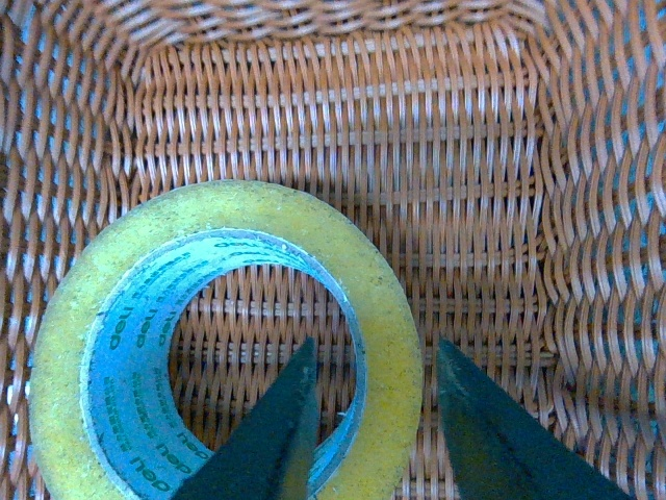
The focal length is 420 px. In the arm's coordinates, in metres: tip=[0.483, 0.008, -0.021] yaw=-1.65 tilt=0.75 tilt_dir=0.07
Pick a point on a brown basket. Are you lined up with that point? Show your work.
Brown basket: at (486, 134)
Going straight down, the gripper lands at: (367, 347)
Gap right in the image ≈ 0.046 m
Gap up in the image ≈ 0.082 m
Image right, in the arm's axes = (cos(yaw), sin(yaw)) = (cos(-1.65), sin(-1.65)) = (-0.079, -0.997)
Image up, in the arm's axes = (-sin(yaw), cos(yaw)) = (0.997, -0.079)
Move = gap right * image right + gap up * image up = 0.046 * (-0.079, -0.997) + 0.082 * (0.997, -0.079) = (0.078, -0.052) m
Target = tip + move = (0.483, 0.008) + (0.078, -0.052) = (0.561, -0.044) m
Length of the move = sqrt(0.078^2 + (-0.052)^2) = 0.094 m
Lined up (within 0.02 m)? 0.094 >= 0.02, so no
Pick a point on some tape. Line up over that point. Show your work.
Tape: at (111, 438)
Going straight down, the gripper lands at: (367, 347)
Gap right in the image ≈ -0.071 m
Gap up in the image ≈ -0.026 m
Image right, in the arm's axes = (cos(yaw), sin(yaw)) = (cos(-1.65), sin(-1.65)) = (-0.079, -0.997)
Image up, in the arm's axes = (-sin(yaw), cos(yaw)) = (0.997, -0.079)
Move = gap right * image right + gap up * image up = -0.071 * (-0.079, -0.997) + (-0.026) * (0.997, -0.079) = (-0.020, 0.073) m
Target = tip + move = (0.483, 0.008) + (-0.020, 0.073) = (0.463, 0.081) m
Length of the move = sqrt((-0.020)^2 + 0.073^2) = 0.076 m
Lined up before the move (within 0.02 m)? 0.076 >= 0.02, so no
